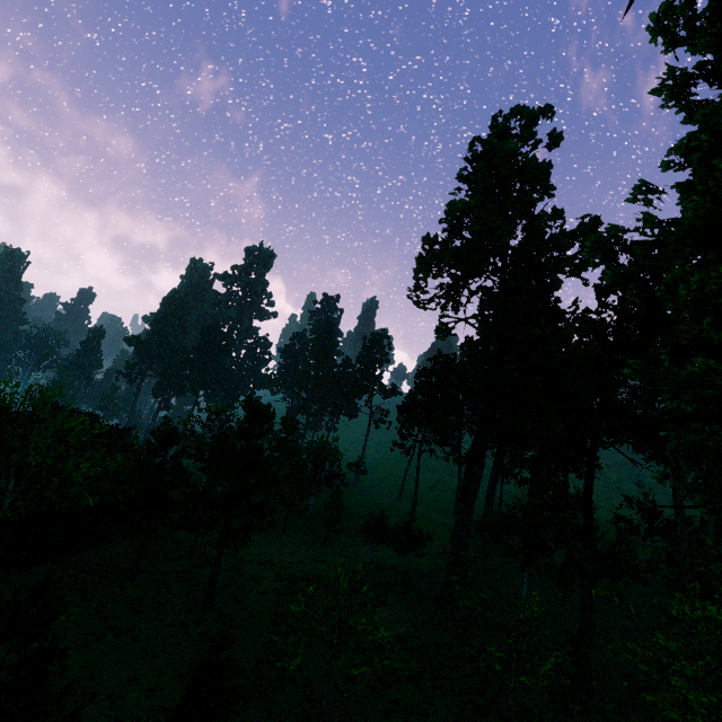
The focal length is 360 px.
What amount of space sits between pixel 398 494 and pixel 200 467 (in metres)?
51.5

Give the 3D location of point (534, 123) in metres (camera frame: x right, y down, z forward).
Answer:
(21.72, -29.79, 45.28)

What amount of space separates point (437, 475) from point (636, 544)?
115ft

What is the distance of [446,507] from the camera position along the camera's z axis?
64500mm

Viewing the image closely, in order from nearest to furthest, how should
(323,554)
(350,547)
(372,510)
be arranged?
(323,554)
(350,547)
(372,510)

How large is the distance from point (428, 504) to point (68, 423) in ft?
191

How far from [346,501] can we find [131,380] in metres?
57.3

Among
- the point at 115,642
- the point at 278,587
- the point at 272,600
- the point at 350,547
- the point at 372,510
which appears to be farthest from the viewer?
the point at 372,510

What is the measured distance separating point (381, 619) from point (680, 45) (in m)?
29.9

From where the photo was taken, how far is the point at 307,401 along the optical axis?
261 ft

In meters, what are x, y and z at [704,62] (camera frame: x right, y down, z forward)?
(10.54, -9.16, 11.08)

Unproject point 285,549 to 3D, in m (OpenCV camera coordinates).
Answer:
(-7.40, 18.63, 35.59)

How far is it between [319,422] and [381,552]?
41.5 meters

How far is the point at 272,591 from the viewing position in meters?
24.7

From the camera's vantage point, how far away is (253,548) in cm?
3394

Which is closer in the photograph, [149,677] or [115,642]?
[149,677]

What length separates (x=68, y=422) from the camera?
17.3 metres

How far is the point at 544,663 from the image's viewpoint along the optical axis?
879 inches

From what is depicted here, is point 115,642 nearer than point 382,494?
Yes

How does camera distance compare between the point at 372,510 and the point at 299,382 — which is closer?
the point at 372,510

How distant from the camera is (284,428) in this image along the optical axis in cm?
5738

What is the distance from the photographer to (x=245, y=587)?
80.8 ft

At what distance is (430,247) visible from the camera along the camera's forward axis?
37.7 meters
